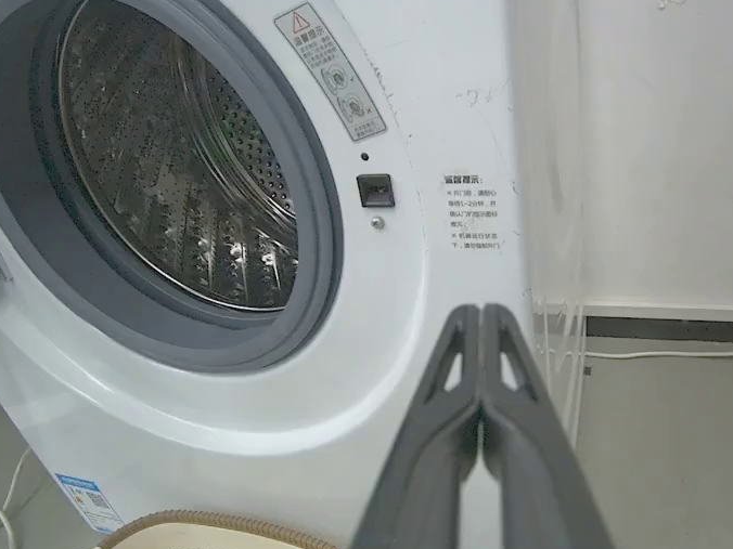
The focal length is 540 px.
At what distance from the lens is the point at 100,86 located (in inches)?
21.19

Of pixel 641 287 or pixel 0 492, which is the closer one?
pixel 641 287

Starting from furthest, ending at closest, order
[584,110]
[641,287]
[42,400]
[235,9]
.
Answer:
[641,287], [584,110], [42,400], [235,9]

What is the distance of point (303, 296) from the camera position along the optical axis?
0.410 m

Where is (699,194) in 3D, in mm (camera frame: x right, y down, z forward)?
(489, -121, 711)

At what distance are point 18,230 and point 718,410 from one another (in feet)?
2.799

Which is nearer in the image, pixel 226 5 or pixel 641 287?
pixel 226 5

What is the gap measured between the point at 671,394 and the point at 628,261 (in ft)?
0.729

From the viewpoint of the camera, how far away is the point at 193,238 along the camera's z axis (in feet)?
2.043

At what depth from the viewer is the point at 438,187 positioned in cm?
30.4

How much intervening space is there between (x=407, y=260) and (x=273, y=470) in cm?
27.2

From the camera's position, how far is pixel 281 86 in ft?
1.126

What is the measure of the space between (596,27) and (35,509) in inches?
42.54

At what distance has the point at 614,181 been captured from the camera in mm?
760

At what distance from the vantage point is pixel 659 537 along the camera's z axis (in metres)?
0.556

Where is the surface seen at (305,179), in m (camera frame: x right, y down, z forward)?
(-0.039, -0.062, 0.361)

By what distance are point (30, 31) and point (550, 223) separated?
41.8cm

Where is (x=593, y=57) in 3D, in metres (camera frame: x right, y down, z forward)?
(0.312, -0.304, 0.698)

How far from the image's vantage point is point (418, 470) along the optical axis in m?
0.070

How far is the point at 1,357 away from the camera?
23.94 inches

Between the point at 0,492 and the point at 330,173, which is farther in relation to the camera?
the point at 0,492

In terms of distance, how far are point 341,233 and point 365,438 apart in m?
0.171

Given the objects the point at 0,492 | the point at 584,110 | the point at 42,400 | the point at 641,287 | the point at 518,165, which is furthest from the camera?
the point at 0,492
